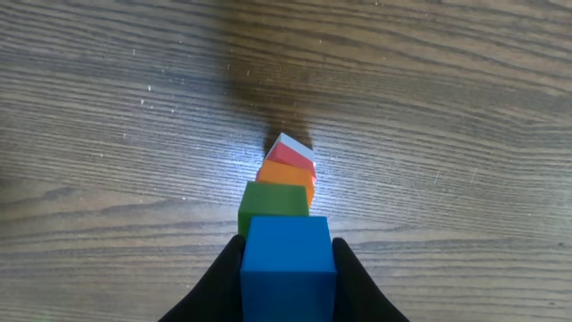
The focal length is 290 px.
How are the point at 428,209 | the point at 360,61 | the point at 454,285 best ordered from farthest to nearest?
the point at 454,285 > the point at 428,209 > the point at 360,61

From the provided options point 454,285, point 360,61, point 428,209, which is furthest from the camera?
point 454,285

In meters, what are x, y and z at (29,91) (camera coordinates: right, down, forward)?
(-0.171, -0.048, 0.192)

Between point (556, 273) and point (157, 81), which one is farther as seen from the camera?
point (556, 273)

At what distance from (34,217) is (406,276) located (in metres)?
0.30

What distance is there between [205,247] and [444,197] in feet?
0.62

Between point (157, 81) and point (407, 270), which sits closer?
point (157, 81)

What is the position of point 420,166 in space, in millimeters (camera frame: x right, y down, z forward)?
(96, 2, 208)

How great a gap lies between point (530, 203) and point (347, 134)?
15.1 centimetres

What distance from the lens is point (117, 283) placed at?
0.808ft

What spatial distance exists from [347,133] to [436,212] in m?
0.10

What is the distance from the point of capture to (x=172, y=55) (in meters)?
0.18

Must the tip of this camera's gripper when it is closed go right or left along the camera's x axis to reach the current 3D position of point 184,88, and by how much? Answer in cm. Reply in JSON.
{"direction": "left", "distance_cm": 6.7}

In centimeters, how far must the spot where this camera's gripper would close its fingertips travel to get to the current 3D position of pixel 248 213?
1.8

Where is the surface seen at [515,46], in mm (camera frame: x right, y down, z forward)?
(143, -74, 181)

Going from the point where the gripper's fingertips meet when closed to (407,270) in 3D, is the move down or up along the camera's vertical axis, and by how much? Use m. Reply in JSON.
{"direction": "down", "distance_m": 0.058}

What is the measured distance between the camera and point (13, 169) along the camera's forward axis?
211 millimetres

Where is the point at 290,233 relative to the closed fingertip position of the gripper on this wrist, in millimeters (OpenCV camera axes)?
(1, -8, -9)

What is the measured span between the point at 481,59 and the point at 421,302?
0.20 m

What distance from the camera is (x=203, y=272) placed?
0.24 metres

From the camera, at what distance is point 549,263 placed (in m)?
0.23

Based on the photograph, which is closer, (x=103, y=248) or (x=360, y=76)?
(x=360, y=76)

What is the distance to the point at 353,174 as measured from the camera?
0.690ft

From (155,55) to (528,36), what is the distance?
233mm

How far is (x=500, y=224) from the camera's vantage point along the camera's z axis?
223 mm

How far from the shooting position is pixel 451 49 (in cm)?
18.1

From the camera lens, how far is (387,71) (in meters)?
0.19
